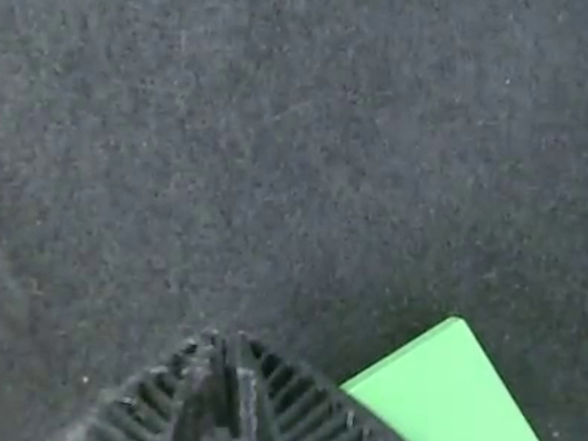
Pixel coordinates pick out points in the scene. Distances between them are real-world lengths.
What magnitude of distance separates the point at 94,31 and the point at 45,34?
1.1 centimetres

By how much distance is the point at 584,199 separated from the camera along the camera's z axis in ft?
0.492

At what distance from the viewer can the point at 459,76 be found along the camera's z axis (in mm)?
151

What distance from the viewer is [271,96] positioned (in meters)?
0.149

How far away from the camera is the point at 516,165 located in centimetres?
15.0

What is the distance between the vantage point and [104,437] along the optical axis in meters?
0.095

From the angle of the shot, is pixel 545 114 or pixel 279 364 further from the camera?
pixel 545 114

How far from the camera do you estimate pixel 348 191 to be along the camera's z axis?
148mm

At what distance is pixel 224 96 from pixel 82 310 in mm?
56

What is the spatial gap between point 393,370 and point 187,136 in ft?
0.218

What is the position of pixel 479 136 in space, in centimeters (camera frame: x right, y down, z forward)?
(4.1, -1.8, 15.0)

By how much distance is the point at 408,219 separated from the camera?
0.148m

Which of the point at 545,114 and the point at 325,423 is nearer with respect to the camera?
the point at 325,423

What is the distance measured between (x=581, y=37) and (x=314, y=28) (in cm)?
5.9

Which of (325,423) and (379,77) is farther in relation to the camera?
(379,77)

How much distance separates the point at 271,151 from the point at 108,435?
7.4 centimetres

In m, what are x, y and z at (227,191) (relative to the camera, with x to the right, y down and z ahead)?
(-0.015, -0.006, 0.147)

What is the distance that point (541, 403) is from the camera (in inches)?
5.72

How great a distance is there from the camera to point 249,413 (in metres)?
0.115

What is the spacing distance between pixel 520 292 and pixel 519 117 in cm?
3.8

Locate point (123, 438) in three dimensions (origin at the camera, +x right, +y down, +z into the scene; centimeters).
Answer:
(-2.5, 3.1, 9.5)
